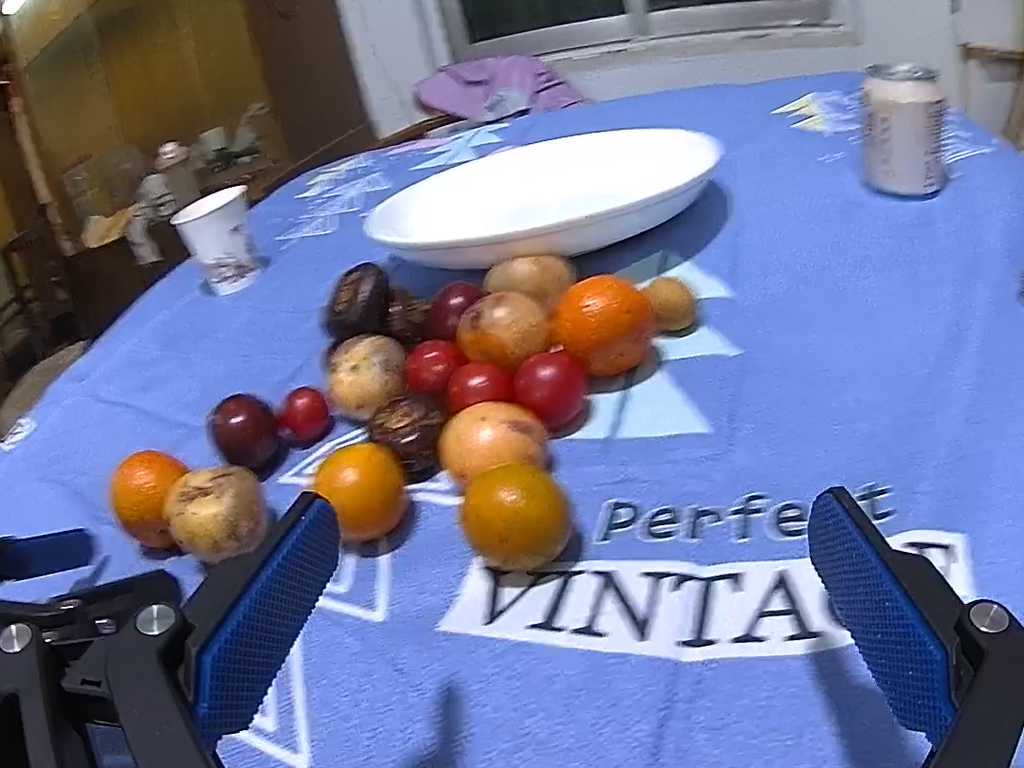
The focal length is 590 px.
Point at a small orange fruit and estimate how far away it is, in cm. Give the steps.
Pixel: (602, 320)
Opposite edges: (569, 288), (642, 360)
Span in the image = sqrt((642 - 569)**2 + (360 - 288)**2) = 103 px
Actual span ~ 4.5 cm
Distance from the camera = focal length * actual span / span in the image = 590 * 4.5 / 103 = 25.8 cm
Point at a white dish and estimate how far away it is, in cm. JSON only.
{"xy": [586, 191], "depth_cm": 46.1}
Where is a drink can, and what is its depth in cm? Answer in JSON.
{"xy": [903, 101], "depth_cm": 33.1}
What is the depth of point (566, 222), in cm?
32.7
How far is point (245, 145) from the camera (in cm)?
146.1
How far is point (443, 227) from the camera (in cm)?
45.7
